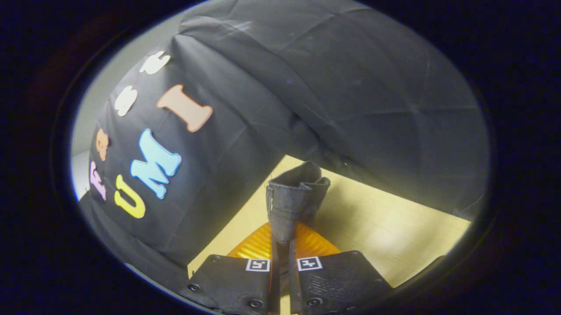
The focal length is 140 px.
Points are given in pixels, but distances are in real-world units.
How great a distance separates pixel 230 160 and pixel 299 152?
38.2cm

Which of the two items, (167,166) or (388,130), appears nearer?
(388,130)

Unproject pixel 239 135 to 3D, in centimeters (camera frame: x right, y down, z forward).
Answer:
(-19.4, -20.8, 71.1)

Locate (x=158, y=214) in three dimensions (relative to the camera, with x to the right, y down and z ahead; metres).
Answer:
(-0.756, 0.316, 0.643)

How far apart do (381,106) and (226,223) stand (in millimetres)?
1027

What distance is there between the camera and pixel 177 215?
0.694 m

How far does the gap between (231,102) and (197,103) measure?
0.182 meters

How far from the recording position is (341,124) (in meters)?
0.513

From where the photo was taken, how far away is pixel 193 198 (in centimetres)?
71.0

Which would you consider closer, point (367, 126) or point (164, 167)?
point (367, 126)

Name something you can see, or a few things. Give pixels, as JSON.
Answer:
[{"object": "jeans", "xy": [296, 192]}, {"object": "table", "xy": [395, 223]}]

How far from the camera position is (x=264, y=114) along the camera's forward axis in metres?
0.680

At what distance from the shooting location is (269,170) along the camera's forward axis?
823 millimetres

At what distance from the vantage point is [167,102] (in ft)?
1.654

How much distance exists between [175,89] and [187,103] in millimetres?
143

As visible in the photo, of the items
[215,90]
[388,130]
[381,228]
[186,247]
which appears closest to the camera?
[381,228]

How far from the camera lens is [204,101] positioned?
0.585m

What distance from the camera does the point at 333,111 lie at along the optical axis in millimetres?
478
